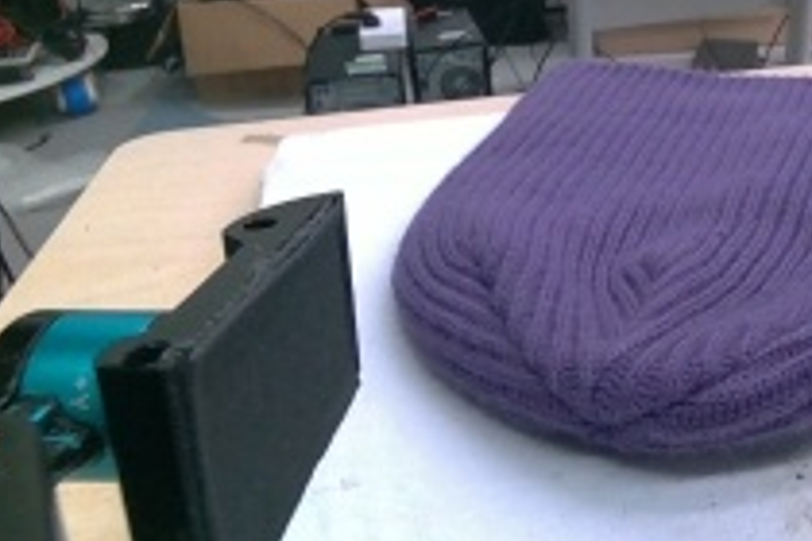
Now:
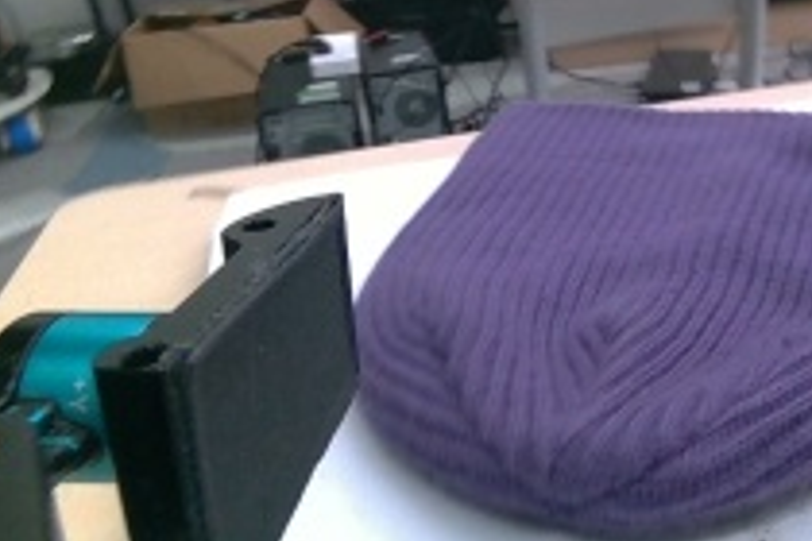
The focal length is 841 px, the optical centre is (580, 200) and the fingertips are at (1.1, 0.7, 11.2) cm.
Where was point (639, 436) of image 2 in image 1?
[682, 361]
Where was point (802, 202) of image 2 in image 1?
out of view
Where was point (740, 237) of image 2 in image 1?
[787, 191]
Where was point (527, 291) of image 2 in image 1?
[573, 231]
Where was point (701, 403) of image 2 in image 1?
[745, 335]
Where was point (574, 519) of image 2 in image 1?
[613, 439]
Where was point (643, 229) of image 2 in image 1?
[690, 181]
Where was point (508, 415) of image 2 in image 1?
[552, 337]
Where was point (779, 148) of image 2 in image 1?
out of view
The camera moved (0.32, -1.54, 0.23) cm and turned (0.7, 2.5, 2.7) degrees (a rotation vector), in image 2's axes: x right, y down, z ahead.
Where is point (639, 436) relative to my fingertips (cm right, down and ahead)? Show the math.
Same point in image 1: (682, 361)
Lens distortion: small
Corrected for the turn = (682, 361) rotated by (-0.7, -2.5, -2.7) degrees = (653, 367)
Parallax in y = 367 - 436 = -69 px
Pixels from centre = 367 - 200 = 167 px
Depth = (focal length × move down - pixels from centre × move ahead) / parallax = (841 × (-1.54) - 167 × 0.23) / (-69) = (-1295.14 - 38.41) / (-69) = -1333.55 / (-69) = 19.3 cm
Right of the camera = (x - centre x) × depth / focal length = (639 - 580) × 19.3 / 841 = 1.4 cm
Down from the camera = (y - centre y) × depth / focal length = (436 - 200) × 19.3 / 841 = 5.4 cm
From the fingertips = (right, down, depth) - fingertips = (1.4, 5.4, 19.3) - (1.1, 0.7, 11.2) = (0.3, 4.7, 8.1) cm
If I closed now, would that point be between the fingertips? no
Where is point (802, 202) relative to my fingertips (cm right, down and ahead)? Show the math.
Same point in image 1: out of view, so can't triangulate
Depth by eye ≈ 31.4 cm
Right of the camera = (x - centre x) × depth / focal length = (802 - 580) × 31.4 / 841 = 8.3 cm
Down from the camera = (y - centre y) × depth / focal length = (202 - 200) × 31.4 / 841 = 0.1 cm
From the fingertips = (right, down, depth) - fingertips = (8.3, 0.1, 31.4) - (1.1, 0.7, 11.2) = (7.2, -0.6, 20.2) cm
If I closed now, would that point be between the fingertips? no
